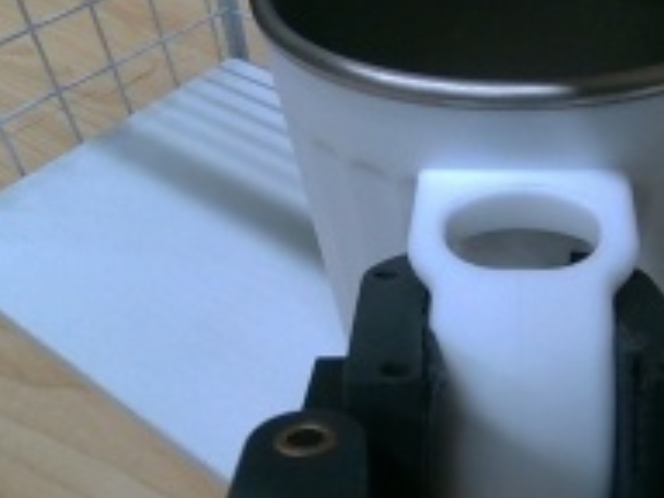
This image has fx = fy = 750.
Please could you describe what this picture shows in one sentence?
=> A close-up wrist-camera view shows a white piece with an oval hole between black gripper parts, in front of a pale, metal-rimmed round container, with a white board, a wire grid and a light wood-grain surface around it.
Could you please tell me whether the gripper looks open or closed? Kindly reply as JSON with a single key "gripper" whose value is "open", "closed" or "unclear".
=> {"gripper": "unclear"}
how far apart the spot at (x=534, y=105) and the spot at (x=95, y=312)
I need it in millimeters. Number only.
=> 191
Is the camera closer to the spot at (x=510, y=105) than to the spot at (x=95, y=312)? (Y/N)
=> Y
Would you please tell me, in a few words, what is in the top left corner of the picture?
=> A metal wire grid.
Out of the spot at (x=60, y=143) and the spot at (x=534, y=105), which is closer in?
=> spot at (x=534, y=105)
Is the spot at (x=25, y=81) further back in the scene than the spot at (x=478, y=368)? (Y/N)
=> Y
